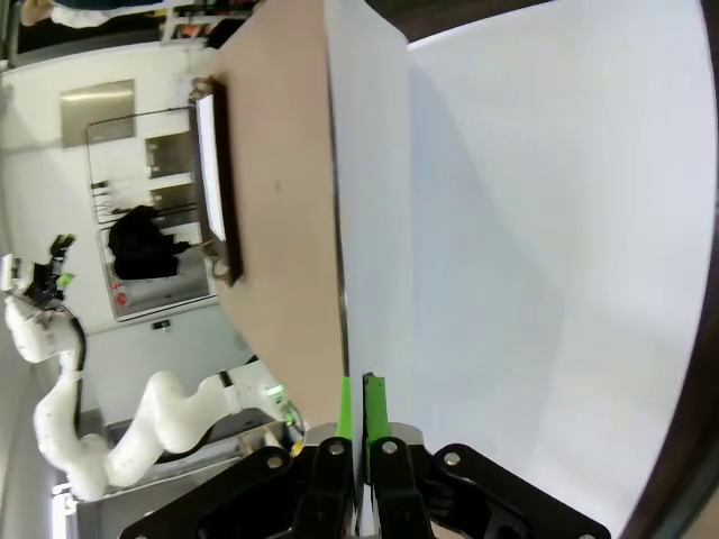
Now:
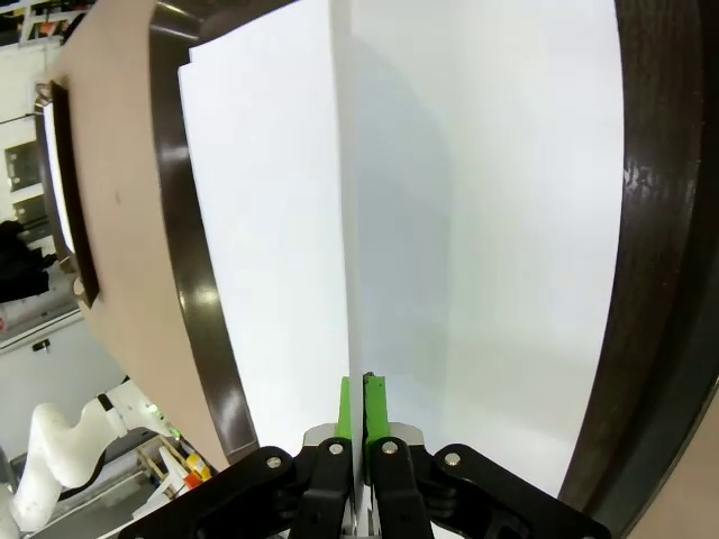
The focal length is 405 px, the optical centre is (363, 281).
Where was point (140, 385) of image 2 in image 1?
[269, 365]
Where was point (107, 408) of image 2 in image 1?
[226, 384]
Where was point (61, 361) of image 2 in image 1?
[180, 340]
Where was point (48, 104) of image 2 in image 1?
[204, 98]
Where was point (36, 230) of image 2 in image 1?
[171, 217]
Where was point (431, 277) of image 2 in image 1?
[567, 266]
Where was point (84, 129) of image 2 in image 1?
[246, 124]
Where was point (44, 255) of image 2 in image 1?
[176, 242]
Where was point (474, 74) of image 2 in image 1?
[606, 102]
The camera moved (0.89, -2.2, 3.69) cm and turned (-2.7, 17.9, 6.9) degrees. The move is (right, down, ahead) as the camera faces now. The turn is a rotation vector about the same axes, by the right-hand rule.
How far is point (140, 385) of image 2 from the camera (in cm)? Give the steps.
In image 1: (269, 365)
Lens distortion: too large to triangulate
Depth ≈ 61.3 cm
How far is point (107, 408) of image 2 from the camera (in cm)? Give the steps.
In image 1: (226, 384)
Lens distortion: too large to triangulate
Depth ≈ 78.3 cm
